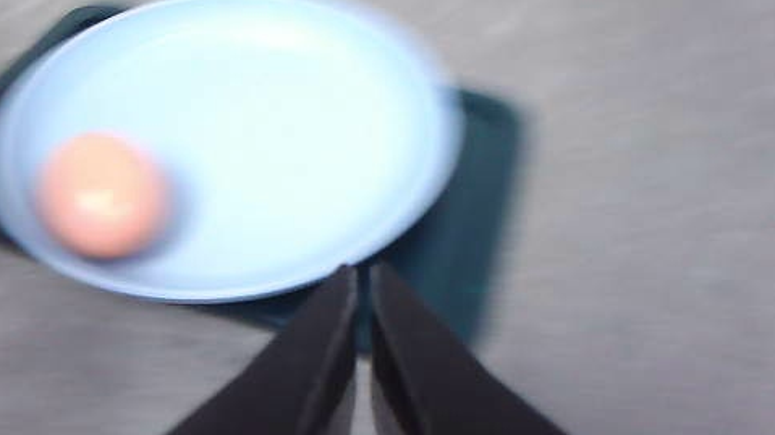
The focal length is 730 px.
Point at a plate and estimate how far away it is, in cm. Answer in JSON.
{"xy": [298, 120], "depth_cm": 36.2}
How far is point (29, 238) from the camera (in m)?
0.27
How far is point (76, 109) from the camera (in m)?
0.35
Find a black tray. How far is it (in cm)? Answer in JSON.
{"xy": [445, 256], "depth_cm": 31.5}
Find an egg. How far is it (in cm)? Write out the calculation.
Pixel: (104, 193)
Edge pixels: (47, 160), (157, 233)
Apparent size = sqrt((157 - 47)**2 + (233 - 160)**2) = 132 px
Real size ~ 5.2 cm
Depth = focal length * real size / apparent size = 730 * 5.2 / 132 = 28.8 cm
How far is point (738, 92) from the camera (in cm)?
41.6
